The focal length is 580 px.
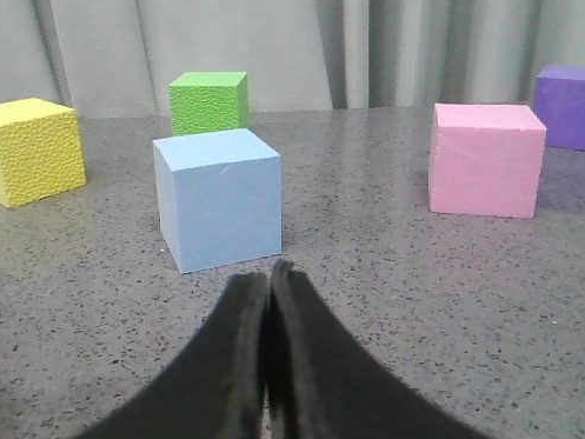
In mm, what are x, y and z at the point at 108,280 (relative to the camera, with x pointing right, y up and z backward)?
(-99, -33, -312)

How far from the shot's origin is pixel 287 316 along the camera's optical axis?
0.101 meters

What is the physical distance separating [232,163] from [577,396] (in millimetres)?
184

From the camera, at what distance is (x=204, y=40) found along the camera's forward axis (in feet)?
1.980

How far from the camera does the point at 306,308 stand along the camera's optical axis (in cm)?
10.2

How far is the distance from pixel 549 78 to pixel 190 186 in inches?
13.52

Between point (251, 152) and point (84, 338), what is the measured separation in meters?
0.126

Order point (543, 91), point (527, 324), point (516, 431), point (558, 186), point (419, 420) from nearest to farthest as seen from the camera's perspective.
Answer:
point (419, 420), point (516, 431), point (527, 324), point (558, 186), point (543, 91)

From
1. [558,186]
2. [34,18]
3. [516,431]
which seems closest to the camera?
[516,431]

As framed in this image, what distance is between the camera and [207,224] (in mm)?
310

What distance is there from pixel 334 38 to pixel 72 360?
1.575 ft

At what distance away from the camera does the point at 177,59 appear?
610 millimetres

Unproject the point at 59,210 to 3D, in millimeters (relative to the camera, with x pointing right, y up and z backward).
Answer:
(-162, 6, -395)

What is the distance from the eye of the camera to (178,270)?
0.320 metres

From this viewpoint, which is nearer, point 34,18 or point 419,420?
point 419,420

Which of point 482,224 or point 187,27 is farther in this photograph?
point 187,27

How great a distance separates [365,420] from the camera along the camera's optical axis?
69 millimetres

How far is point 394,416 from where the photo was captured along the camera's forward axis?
0.230 feet

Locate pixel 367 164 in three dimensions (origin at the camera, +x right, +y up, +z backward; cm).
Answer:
(6.2, 4.6, -47.6)

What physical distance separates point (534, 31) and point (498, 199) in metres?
0.378

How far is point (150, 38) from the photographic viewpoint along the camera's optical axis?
59.9 cm

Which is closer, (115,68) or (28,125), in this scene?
(28,125)

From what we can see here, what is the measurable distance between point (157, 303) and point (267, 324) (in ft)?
0.620
